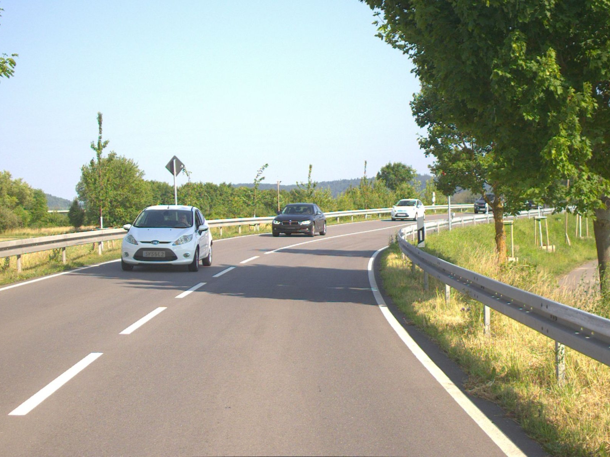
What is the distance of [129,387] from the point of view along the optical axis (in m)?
11.0

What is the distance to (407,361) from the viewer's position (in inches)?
511

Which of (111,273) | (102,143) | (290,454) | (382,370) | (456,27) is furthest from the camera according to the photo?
(102,143)

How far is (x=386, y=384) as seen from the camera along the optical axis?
11.3 meters

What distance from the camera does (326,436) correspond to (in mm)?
8697

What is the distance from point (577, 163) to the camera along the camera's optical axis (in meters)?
17.9

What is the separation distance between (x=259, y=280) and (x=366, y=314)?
7.36 m

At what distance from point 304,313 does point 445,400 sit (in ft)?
27.0

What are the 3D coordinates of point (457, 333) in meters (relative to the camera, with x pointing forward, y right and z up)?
(15.01, 1.75, -1.20)

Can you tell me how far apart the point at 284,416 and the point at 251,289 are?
45.2 ft

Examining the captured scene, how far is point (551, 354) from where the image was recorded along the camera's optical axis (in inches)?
508

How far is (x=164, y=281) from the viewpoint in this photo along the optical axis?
25.1 m

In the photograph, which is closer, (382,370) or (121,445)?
(121,445)

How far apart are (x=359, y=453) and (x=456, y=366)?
4719 mm

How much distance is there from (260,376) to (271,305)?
7.79 metres

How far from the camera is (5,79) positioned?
24.0 m

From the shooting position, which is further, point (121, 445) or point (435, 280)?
point (435, 280)

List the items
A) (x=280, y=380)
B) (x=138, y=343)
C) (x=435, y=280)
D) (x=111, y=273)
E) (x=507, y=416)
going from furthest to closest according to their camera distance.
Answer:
(x=111, y=273) → (x=435, y=280) → (x=138, y=343) → (x=280, y=380) → (x=507, y=416)

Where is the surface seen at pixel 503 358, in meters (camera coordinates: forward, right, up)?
(12.12, 1.84, -1.20)

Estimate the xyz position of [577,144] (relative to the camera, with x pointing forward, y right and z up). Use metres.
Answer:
(17.59, 3.65, 1.12)

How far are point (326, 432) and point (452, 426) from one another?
922 millimetres

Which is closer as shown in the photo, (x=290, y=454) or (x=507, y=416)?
(x=290, y=454)

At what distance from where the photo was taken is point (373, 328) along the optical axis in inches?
642
